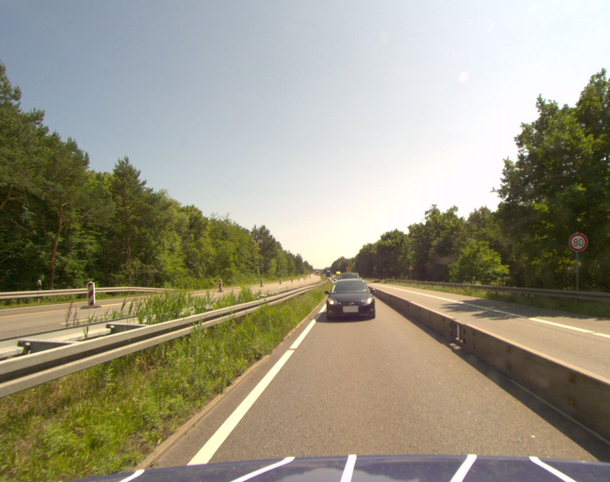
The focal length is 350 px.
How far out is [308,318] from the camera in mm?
13916

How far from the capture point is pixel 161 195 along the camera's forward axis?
40853 mm

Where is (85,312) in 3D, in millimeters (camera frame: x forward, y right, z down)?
(16967, -9542, 3251)

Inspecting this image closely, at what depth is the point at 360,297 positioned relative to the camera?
13391 mm

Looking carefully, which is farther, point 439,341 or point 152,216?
point 152,216

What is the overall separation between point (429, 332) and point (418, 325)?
4.98ft

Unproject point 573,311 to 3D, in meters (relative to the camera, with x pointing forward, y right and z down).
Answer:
(11.86, 10.15, 2.62)

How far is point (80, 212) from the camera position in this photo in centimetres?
2876

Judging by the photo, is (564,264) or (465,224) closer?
(564,264)

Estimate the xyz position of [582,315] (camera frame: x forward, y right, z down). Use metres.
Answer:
(11.27, 10.03, 2.64)

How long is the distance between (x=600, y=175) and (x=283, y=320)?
15.1 m

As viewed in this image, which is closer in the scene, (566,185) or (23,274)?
(566,185)

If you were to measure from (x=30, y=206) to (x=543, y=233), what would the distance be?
120 ft

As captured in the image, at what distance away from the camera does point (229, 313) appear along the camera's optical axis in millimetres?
8134

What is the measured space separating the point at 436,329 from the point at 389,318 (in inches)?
165

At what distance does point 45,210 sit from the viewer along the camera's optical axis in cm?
3100

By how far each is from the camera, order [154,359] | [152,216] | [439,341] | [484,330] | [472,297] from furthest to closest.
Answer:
[152,216] → [472,297] → [484,330] → [439,341] → [154,359]

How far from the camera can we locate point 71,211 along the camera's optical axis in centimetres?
3142

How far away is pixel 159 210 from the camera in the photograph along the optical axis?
36972 millimetres

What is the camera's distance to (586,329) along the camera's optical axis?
871cm

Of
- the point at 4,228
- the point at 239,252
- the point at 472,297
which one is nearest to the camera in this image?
the point at 472,297

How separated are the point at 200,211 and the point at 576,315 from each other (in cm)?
6507

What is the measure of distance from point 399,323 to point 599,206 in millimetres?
9753
